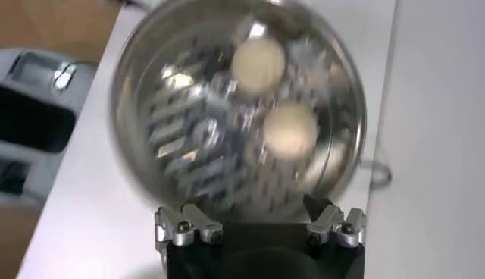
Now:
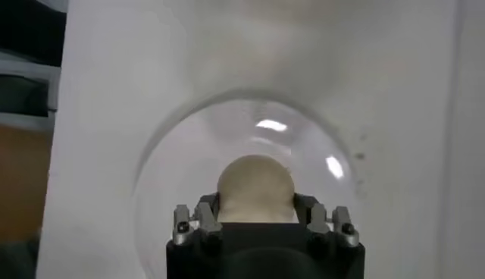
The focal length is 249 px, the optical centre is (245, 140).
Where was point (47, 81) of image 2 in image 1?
[28, 164]
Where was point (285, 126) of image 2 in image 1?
out of view
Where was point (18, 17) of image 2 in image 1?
[18, 115]
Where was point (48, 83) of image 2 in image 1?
[29, 165]
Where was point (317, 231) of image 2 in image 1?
on the gripper
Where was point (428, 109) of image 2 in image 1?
out of view
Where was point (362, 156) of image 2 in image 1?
out of view
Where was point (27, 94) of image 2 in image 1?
[5, 173]
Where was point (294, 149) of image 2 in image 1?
out of view
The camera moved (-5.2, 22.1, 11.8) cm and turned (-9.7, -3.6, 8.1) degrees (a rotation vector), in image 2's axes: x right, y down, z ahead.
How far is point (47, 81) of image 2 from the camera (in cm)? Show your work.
Match in image 1: (28, 164)
Lens distortion: small
With the camera's turn undone = (28, 164) rotated by (9.7, 3.6, -8.1) degrees = (59, 149)
Disparity in y = 149 − 81 = 68 px
Pixels from centre = 149 − 140 = 9 px
Depth = (focal length × move down − pixels from centre × move ahead) / disparity = (249 × 22.1 − 9 × 11.8) / 68 = (5502.9 − 106.2) / 68 = 5396.7 / 68 = 79.4 cm
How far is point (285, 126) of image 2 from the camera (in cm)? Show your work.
Match in image 1: out of view, so can't triangulate
Estimated depth ≈ 35.0 cm
